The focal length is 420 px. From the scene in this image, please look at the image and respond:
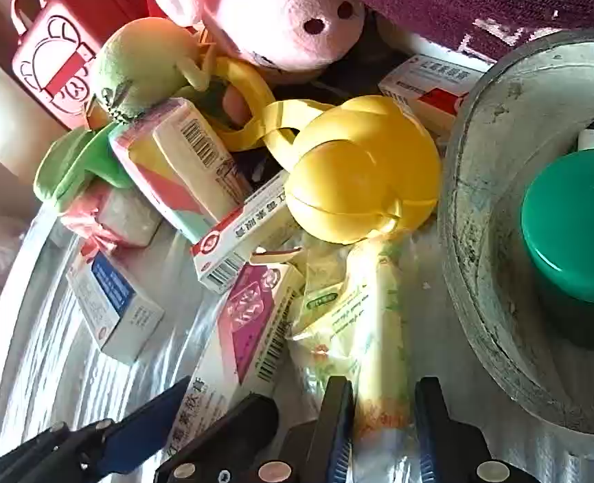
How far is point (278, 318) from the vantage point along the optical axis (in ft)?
0.52

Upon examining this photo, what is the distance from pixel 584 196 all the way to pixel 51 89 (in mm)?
773

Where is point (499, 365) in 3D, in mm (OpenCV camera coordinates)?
(43, 26, 81)

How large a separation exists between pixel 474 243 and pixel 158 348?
0.582 feet

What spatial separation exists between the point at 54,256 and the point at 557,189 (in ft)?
1.63

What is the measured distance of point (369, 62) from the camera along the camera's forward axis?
206 mm

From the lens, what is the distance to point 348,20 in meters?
0.16

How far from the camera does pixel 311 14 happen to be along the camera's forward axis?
0.15m

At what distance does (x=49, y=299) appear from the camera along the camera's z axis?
1.278 feet

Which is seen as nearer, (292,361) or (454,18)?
(454,18)

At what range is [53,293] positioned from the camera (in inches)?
15.30

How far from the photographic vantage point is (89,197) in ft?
0.89

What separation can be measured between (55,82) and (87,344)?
20.76 inches

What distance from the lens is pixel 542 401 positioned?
71 mm

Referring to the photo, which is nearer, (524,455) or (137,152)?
(524,455)

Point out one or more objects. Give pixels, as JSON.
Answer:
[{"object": "yellow wipes packet", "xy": [372, 334]}]

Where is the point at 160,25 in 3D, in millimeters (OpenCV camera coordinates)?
(-82, -120, 208)

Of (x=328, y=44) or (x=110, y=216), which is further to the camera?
(x=110, y=216)
